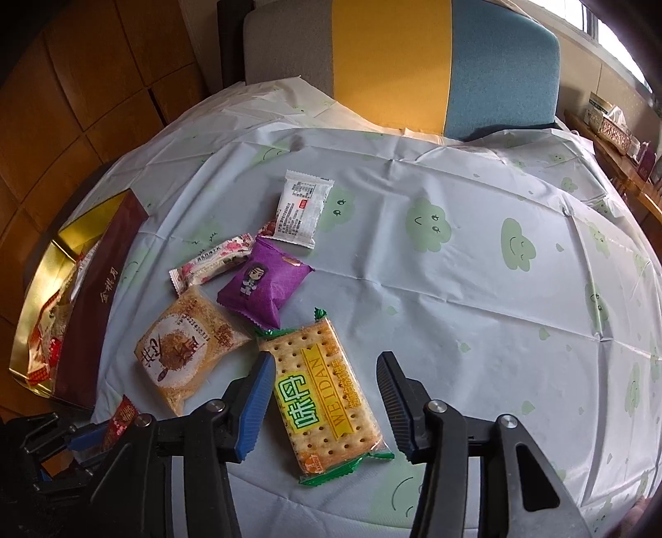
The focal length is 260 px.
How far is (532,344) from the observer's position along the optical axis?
0.149 metres

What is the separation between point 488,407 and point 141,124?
55.78 inches

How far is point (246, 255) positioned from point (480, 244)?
20.8 centimetres

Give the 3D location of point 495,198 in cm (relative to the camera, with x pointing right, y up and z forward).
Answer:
(19.2, 10.3, 22.7)

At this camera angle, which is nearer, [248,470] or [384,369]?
[384,369]

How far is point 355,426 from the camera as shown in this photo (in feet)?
0.417

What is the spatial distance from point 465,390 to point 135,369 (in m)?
0.259

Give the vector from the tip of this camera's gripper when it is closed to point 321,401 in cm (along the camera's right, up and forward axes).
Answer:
(-0.3, -2.7, 0.6)

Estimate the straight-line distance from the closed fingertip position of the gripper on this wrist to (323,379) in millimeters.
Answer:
20

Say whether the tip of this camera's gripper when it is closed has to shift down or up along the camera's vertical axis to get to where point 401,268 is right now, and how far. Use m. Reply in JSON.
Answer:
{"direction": "up", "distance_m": 0.053}

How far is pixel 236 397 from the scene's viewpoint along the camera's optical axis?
84mm

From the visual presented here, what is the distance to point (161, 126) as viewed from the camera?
86.2cm

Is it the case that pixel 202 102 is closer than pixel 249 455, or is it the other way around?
pixel 249 455

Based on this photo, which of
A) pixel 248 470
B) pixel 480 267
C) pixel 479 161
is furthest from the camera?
pixel 479 161

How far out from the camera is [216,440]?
0.063 m

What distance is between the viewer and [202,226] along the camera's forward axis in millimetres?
239

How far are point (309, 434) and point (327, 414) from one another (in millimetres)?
16

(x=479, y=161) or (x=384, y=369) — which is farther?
(x=479, y=161)

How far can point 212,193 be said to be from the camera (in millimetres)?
262

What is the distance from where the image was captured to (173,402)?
136 mm

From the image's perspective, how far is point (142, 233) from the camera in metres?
0.253

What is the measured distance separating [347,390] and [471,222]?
194mm

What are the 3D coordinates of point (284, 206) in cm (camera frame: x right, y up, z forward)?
(-3.7, 7.4, 21.8)

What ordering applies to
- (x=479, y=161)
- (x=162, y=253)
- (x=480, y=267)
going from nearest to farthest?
(x=480, y=267), (x=162, y=253), (x=479, y=161)

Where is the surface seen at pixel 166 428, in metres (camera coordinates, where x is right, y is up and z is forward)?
(-0.055, -0.048, 0.065)

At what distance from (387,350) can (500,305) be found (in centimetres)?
10.4

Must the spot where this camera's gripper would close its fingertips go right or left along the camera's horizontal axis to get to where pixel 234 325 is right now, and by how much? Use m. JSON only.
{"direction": "left", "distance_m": 0.066}
